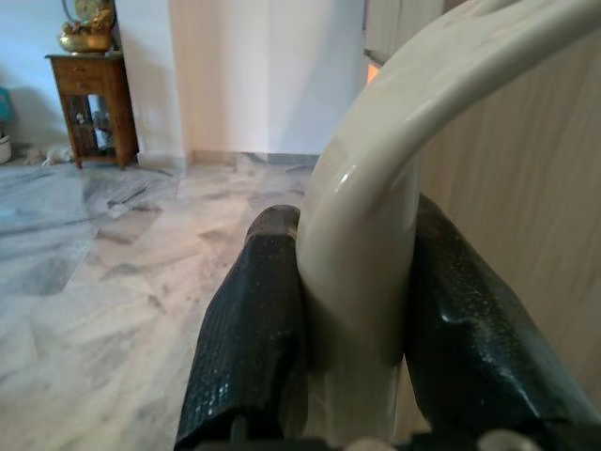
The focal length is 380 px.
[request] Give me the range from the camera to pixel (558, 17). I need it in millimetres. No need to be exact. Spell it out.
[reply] sixty-six millimetres
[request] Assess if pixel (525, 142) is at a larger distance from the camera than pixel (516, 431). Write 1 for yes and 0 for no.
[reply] 1
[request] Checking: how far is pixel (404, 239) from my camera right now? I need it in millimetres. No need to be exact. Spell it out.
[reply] sixty-two millimetres
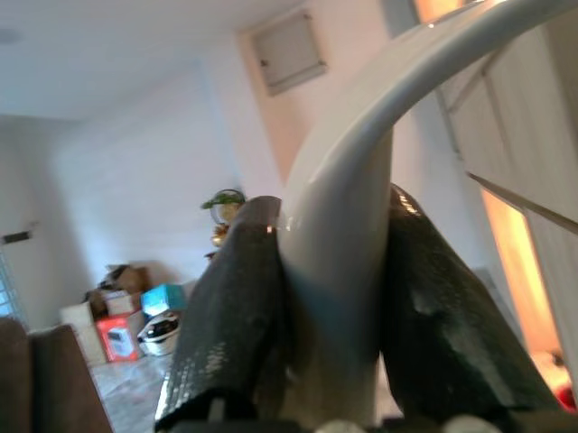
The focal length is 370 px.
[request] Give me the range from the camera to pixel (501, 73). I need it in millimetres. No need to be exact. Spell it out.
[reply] seven hundred fifty-three millimetres
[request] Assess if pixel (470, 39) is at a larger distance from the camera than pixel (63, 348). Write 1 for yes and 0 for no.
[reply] 0
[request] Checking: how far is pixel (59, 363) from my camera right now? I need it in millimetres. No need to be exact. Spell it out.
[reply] eight hundred sixty-five millimetres
